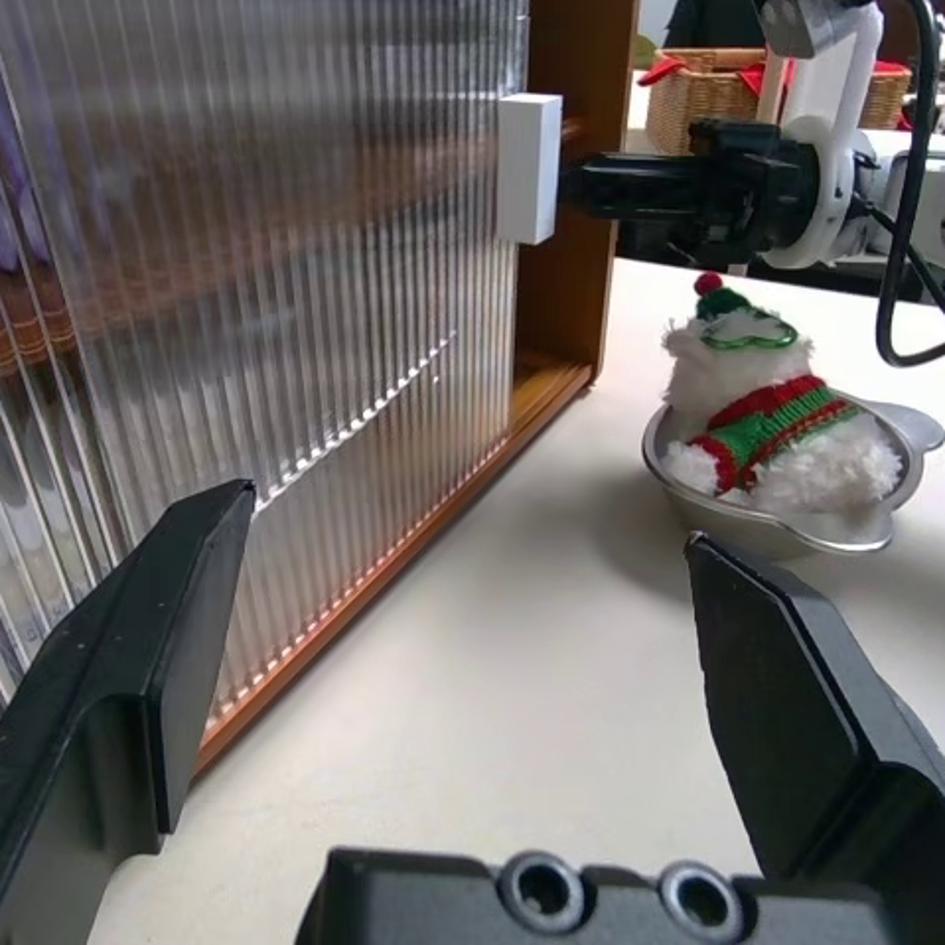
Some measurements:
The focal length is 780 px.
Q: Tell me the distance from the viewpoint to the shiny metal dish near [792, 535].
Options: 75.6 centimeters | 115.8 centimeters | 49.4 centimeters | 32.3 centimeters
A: 32.3 centimeters
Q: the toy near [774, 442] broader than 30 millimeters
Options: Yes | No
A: Yes
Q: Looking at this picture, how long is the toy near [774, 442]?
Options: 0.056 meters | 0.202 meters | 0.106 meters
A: 0.106 meters
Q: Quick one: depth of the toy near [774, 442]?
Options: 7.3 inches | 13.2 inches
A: 13.2 inches
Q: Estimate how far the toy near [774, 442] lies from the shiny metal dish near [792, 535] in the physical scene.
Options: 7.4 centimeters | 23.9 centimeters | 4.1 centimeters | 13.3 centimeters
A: 4.1 centimeters
